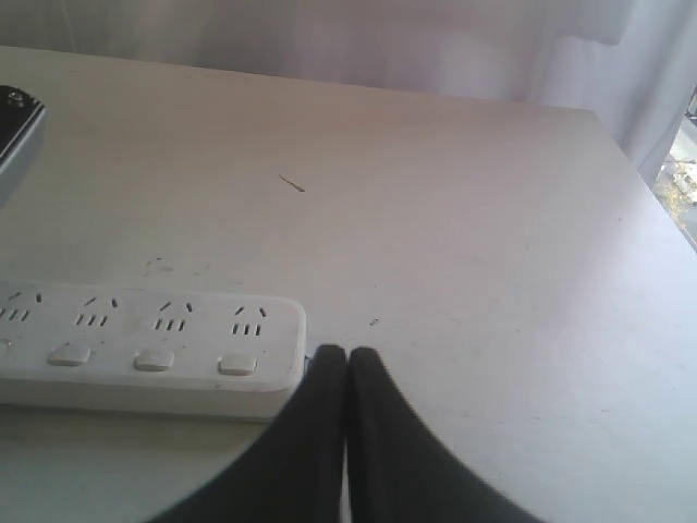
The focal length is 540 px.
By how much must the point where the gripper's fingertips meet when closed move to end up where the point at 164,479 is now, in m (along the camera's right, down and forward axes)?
(-0.088, 0.085, 0.142)

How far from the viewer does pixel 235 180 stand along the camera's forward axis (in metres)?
0.506

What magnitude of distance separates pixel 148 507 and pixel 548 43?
28.38 inches

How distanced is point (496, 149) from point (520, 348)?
313 millimetres

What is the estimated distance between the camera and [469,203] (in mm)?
507

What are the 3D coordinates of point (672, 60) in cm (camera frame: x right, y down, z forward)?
(44.2, -24.2, 73.7)

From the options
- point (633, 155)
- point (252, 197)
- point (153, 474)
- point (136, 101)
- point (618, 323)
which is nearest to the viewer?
point (153, 474)

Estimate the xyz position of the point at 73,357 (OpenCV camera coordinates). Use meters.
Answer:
(-0.133, 0.058, 0.263)

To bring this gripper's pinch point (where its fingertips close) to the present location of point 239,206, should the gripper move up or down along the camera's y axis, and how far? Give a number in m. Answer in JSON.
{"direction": "up", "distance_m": 0.060}

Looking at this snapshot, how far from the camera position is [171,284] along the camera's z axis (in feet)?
1.242

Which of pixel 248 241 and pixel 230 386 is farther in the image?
pixel 248 241

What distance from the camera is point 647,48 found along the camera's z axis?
730 millimetres

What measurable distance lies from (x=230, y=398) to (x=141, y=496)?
58mm

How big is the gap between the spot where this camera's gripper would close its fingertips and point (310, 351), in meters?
0.219

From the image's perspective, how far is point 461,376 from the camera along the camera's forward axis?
0.330 m

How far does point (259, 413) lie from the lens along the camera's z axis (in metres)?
0.282

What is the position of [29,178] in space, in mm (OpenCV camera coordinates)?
(-280, -53, 478)

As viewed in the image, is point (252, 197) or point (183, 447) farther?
point (252, 197)

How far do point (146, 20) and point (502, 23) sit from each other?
0.494 m

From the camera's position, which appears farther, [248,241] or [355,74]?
[355,74]

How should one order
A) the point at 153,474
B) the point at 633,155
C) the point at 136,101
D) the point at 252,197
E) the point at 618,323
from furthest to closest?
the point at 633,155
the point at 136,101
the point at 252,197
the point at 618,323
the point at 153,474

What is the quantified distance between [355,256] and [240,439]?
0.587ft

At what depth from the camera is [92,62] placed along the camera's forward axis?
737 mm

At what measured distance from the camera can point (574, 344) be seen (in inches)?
14.22

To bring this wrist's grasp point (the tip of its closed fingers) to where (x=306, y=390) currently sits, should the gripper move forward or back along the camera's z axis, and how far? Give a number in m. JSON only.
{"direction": "back", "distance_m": 0.026}

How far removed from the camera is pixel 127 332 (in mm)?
281

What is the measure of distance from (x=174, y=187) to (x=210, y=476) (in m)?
0.288
